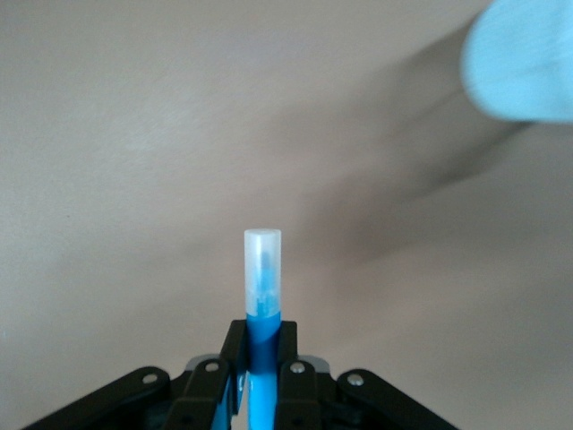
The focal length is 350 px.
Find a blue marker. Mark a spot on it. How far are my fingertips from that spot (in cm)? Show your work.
Where the fingertips would meet: pixel (265, 342), depth ≈ 16.4 cm
Blue marker: pixel (261, 241), depth ≈ 14.1 cm
Forward = object depth - fingertip depth = 14.1 - 16.4 = -2.3 cm
Right of the fingertips ≈ 0.0 cm
Down from the fingertips ≈ -5.0 cm
Straight-line distance = √(forward² + right² + down²) = √((-2.3)² + 0.0² + (-5.0)²) = 5.5 cm
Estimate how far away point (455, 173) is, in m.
0.24
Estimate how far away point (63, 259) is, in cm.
27.9
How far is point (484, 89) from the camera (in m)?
0.22
